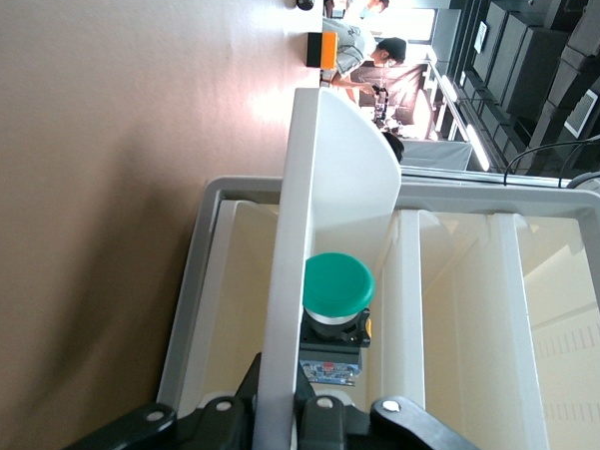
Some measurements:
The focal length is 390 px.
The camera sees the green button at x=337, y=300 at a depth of 17.7 cm.
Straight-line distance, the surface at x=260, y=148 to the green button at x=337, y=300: 33.7 cm.
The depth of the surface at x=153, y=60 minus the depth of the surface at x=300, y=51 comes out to -60.4 cm.
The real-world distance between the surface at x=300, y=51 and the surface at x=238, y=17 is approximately 49.5 cm.
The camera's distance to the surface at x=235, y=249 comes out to 27.9 cm.
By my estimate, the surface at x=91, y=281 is 16.2 cm from the camera.
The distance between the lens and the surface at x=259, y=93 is 45.1 cm.
